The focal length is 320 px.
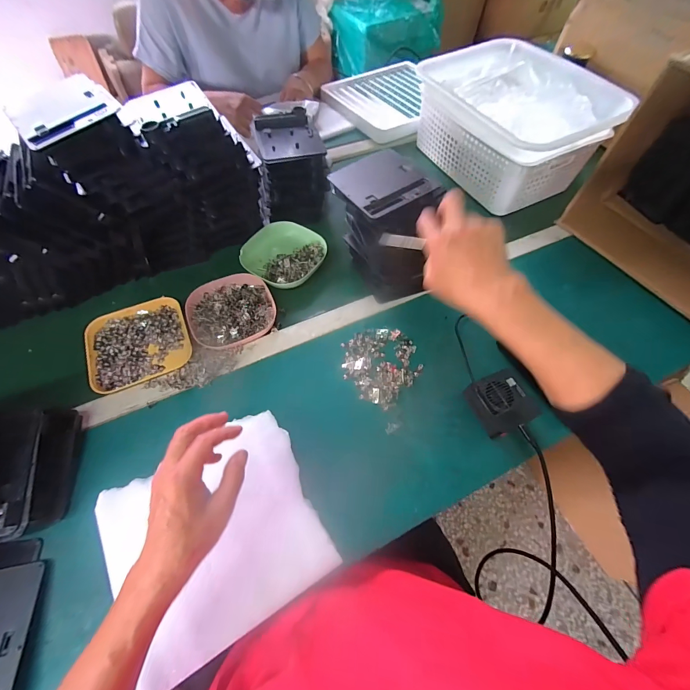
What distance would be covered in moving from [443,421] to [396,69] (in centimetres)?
101.7

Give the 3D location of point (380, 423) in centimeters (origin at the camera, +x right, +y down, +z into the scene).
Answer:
(5.0, 11.3, 46.5)

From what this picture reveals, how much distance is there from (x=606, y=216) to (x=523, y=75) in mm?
347

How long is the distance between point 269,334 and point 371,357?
17.2 cm

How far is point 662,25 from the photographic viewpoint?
681mm

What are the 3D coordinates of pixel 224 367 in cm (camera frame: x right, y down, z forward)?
(-18.5, 3.5, 49.6)

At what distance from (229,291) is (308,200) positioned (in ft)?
0.793

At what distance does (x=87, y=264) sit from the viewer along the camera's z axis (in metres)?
0.510

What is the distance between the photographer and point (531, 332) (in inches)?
11.71

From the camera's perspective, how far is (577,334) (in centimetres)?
28.1

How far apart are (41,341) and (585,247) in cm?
100.6

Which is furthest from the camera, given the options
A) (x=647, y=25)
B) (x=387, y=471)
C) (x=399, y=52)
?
(x=399, y=52)

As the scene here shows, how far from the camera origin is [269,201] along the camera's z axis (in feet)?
2.058

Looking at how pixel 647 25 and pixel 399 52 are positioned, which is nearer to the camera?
pixel 647 25

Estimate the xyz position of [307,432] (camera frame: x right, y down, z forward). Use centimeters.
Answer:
(-5.2, 12.1, 44.6)

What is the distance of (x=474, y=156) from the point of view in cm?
66.9

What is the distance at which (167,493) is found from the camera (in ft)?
0.857

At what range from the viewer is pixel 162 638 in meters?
0.332

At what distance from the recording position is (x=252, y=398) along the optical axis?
470 millimetres

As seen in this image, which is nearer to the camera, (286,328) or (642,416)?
(642,416)

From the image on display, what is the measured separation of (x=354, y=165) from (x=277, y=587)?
1.860ft

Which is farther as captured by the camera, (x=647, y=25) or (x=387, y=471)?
(x=647, y=25)

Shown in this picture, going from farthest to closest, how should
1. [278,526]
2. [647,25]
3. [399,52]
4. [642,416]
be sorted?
[399,52] → [647,25] → [278,526] → [642,416]
